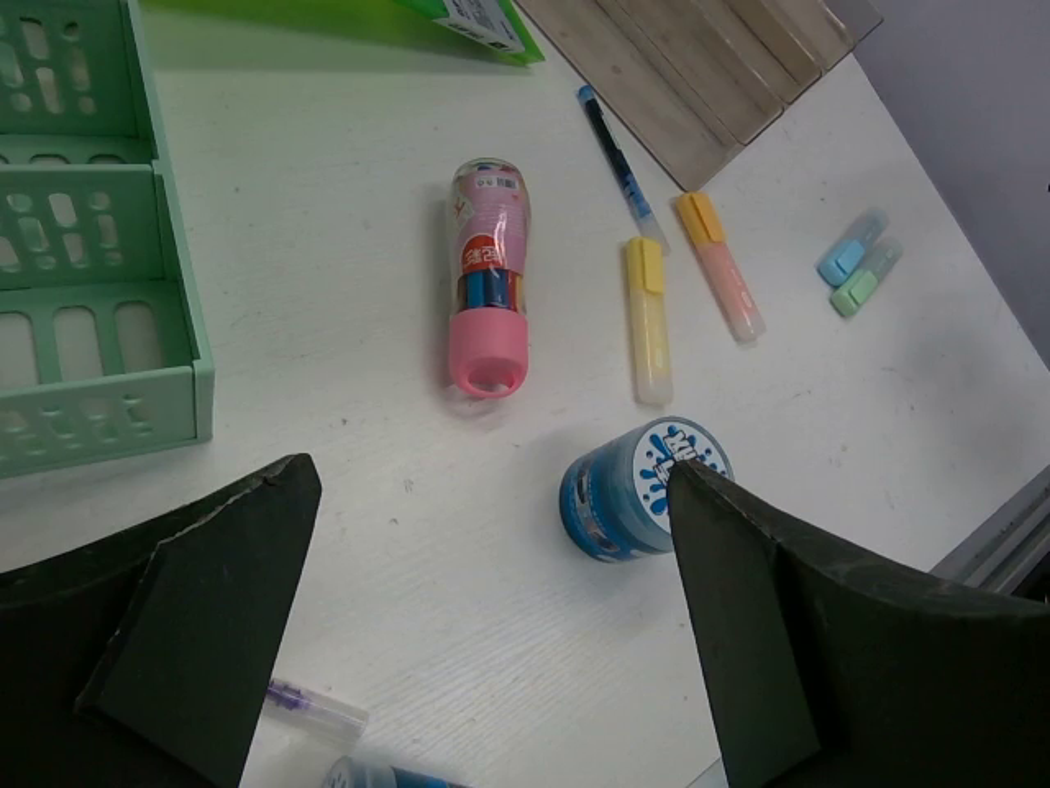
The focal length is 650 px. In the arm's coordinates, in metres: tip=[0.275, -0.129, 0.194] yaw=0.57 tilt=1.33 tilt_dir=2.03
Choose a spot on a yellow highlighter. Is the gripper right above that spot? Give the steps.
Yellow highlighter: pixel (653, 386)
Going straight down, the gripper lands at: (341, 579)
Gap right in the picture: about 0.178 m
Gap up in the picture: about 0.131 m
Picture right, in the arm's axes = (cos(yaw), sin(yaw)) = (cos(0.57), sin(0.57)) = (0.842, 0.540)
Picture up, in the arm's axes = (-sin(yaw), cos(yaw)) = (-0.540, 0.842)
Move = gap right * picture right + gap up * picture up = 0.178 * (0.842, 0.540) + 0.131 * (-0.540, 0.842) = (0.079, 0.206) m
New position = tip + move = (0.275, -0.129) + (0.079, 0.206) = (0.354, 0.077) m
Distance to move = sqrt(0.079^2 + 0.206^2) = 0.221 m
Lined up (within 0.02 m)? 0.221 >= 0.02, so no
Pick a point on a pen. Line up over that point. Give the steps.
Pen: pixel (643, 212)
Going straight down, the gripper lands at: (341, 579)
Gap right in the picture: about 0.179 m
Gap up in the picture: about 0.266 m
Picture right, in the arm's axes = (cos(yaw), sin(yaw)) = (cos(0.57), sin(0.57)) = (0.842, 0.540)
Picture up, in the arm's axes = (-sin(yaw), cos(yaw)) = (-0.540, 0.842)
Move = gap right * picture right + gap up * picture up = 0.179 * (0.842, 0.540) + 0.266 * (-0.540, 0.842) = (0.007, 0.321) m
New position = tip + move = (0.275, -0.129) + (0.007, 0.321) = (0.282, 0.192) m
Distance to move = sqrt(0.007^2 + 0.321^2) = 0.321 m
Lined up to begin with (within 0.02 m)? 0.321 >= 0.02, so no
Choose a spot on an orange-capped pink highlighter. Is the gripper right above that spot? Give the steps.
Orange-capped pink highlighter: pixel (698, 214)
Going straight down, the gripper lands at: (341, 579)
Gap right in the picture: about 0.220 m
Gap up in the picture: about 0.272 m
Picture right, in the arm's axes = (cos(yaw), sin(yaw)) = (cos(0.57), sin(0.57)) = (0.842, 0.540)
Picture up, in the arm's axes = (-sin(yaw), cos(yaw)) = (-0.540, 0.842)
Move = gap right * picture right + gap up * picture up = 0.220 * (0.842, 0.540) + 0.272 * (-0.540, 0.842) = (0.038, 0.348) m
New position = tip + move = (0.275, -0.129) + (0.038, 0.348) = (0.313, 0.219) m
Distance to move = sqrt(0.038^2 + 0.348^2) = 0.350 m
Lined up (within 0.02 m)? 0.350 >= 0.02, so no
